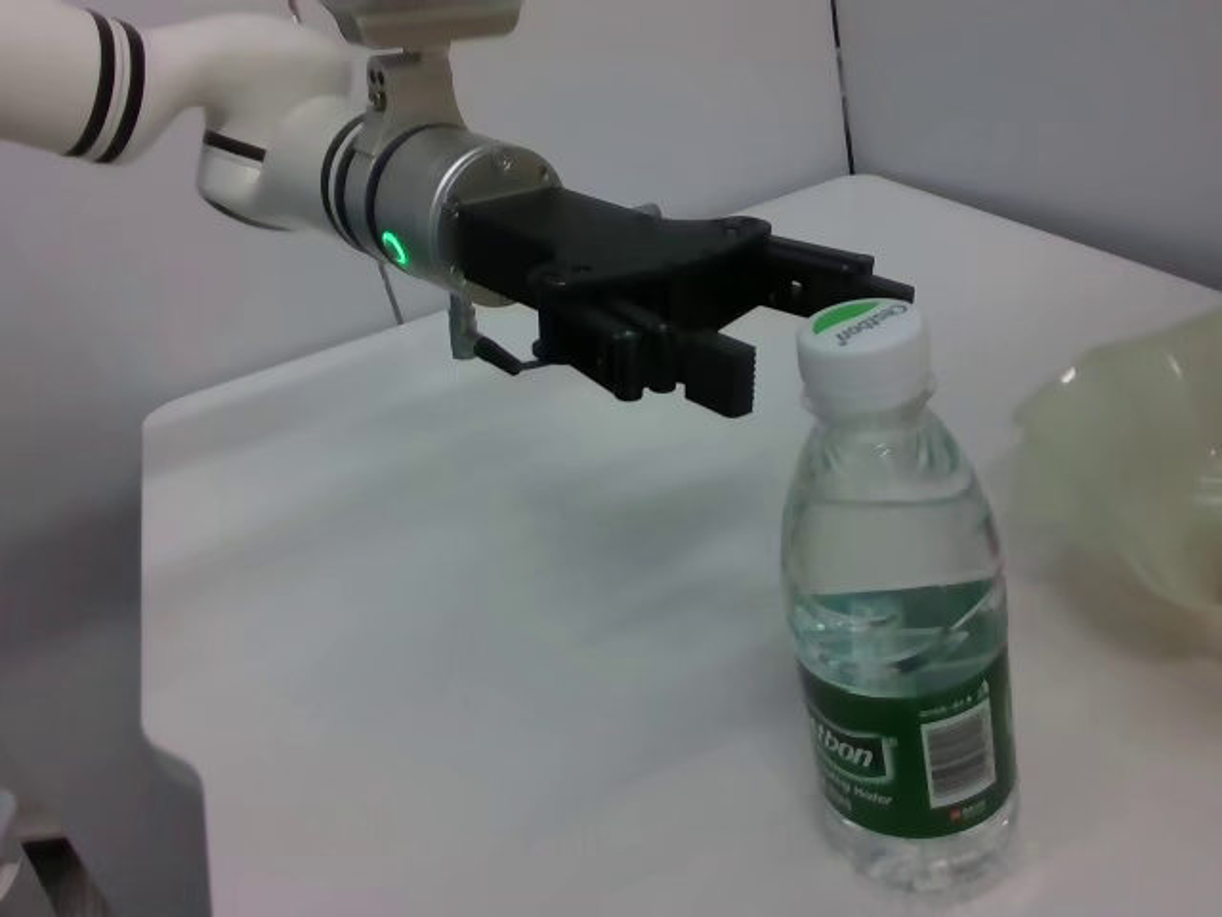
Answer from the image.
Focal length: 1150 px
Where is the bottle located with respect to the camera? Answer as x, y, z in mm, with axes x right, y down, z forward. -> (70, 26, 302)
